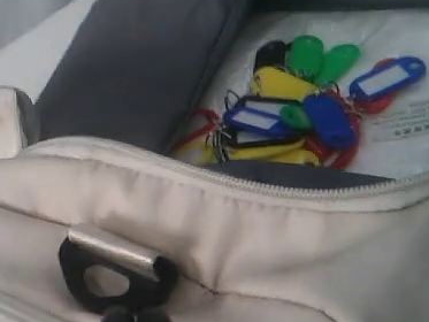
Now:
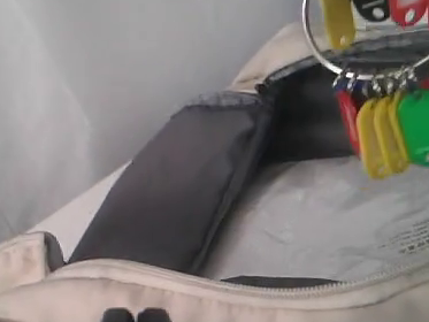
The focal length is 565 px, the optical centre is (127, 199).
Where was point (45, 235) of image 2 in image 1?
[17, 93]
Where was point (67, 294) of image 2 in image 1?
[54, 175]
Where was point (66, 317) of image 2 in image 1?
[53, 200]
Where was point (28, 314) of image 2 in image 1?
[8, 191]
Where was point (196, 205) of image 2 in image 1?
[180, 58]
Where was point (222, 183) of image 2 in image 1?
[210, 34]
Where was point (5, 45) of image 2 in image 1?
out of view
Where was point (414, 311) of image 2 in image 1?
out of view
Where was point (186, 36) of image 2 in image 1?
out of view
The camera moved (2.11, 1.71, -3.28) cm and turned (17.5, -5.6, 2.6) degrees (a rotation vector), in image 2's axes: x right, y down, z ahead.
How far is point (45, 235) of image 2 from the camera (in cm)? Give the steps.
Match in image 1: (17, 93)
Lens distortion: small
With the camera's turn undone = (17, 93) rotated by (-17.5, 5.6, -2.6) degrees = (74, 271)
Parallax in y = 271 − 235 = 36 px
Pixels from centre = 271 − 199 = 72 px
Depth = (focal length × move down − pixels from centre × move ahead) / parallax = (565 × 1.71 − 72 × (-3.28)) / 36 = (966.15 − (-236.16)) / 36 = 1202.31 / 36 = 33.4 cm
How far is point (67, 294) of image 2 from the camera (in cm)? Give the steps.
Match in image 1: (54, 175)
Lens distortion: small
With the camera's turn undone = (54, 175) rotated by (-17.5, 5.6, -2.6) degrees = (111, 353)
Parallax in y = 353 − 294 = 59 px
Pixels from centre = 353 − 199 = 154 px
Depth = (focal length × move down − pixels from centre × move ahead) / parallax = (565 × 1.71 − 154 × (-3.28)) / 59 = (966.15 − (-505.12)) / 59 = 1471.27 / 59 = 24.9 cm
